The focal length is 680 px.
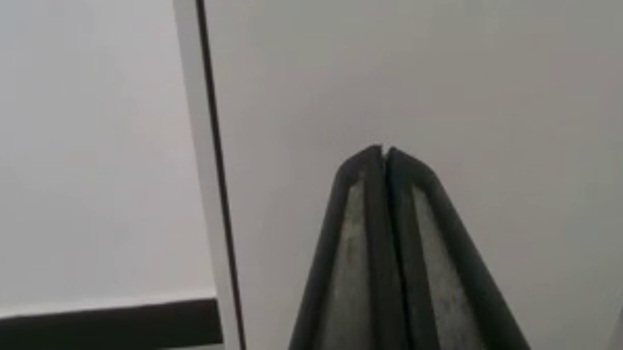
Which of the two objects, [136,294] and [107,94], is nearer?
[107,94]

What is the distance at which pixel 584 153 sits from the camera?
0.37 m

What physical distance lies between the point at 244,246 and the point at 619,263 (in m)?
0.24

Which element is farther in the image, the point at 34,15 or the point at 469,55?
the point at 34,15

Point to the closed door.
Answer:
(457,5)

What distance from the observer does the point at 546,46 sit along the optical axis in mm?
325

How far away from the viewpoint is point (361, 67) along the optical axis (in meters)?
0.32

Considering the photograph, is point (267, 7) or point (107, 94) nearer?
point (267, 7)

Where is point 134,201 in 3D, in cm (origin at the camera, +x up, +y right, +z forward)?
(-2.9, -19.4, 74.6)

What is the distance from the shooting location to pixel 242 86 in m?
0.32

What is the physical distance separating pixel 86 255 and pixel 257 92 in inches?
21.11

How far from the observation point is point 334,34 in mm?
307

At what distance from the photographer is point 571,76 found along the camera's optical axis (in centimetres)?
33.6

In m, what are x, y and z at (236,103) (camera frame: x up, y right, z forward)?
(0.034, -0.035, 0.320)

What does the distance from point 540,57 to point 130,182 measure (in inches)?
20.09

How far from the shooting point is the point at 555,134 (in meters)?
0.36

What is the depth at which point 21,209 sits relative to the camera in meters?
0.74

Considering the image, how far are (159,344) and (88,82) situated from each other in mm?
361
